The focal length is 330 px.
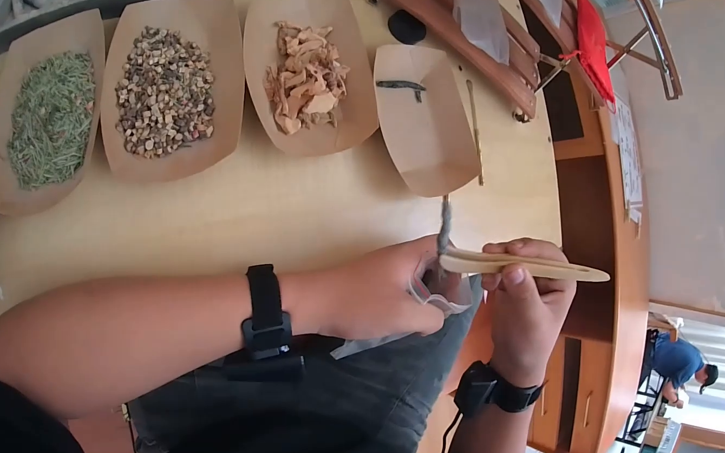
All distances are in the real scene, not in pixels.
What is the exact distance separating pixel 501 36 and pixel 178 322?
457mm

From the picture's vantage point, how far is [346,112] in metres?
0.311

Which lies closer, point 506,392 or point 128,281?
point 128,281

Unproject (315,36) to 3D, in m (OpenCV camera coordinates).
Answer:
(-0.051, -0.192, 0.294)

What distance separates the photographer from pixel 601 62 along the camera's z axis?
0.325 meters

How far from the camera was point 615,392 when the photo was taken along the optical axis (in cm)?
64.3

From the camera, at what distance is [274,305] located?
22.0 cm

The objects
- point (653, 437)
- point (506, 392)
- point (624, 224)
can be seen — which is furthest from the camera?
point (653, 437)

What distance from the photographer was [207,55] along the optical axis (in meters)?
0.250

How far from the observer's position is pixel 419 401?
1.569 feet

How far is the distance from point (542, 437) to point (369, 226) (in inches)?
41.23

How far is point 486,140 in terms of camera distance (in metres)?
0.423

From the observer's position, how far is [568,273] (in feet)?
0.808

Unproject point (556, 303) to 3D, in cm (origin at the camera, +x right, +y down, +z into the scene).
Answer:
(17.7, 6.8, 26.0)

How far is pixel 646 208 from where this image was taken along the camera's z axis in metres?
0.739

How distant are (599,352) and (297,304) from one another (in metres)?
0.861

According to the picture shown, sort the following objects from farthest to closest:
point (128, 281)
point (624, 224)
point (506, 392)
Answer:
point (624, 224), point (506, 392), point (128, 281)

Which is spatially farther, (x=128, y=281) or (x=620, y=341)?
(x=620, y=341)

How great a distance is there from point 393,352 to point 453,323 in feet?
0.366

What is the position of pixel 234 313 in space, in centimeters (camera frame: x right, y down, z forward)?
(-8.8, 5.7, 20.9)

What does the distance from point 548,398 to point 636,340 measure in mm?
340

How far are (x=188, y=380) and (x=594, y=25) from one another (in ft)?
2.321

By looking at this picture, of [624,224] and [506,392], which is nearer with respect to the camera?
[506,392]
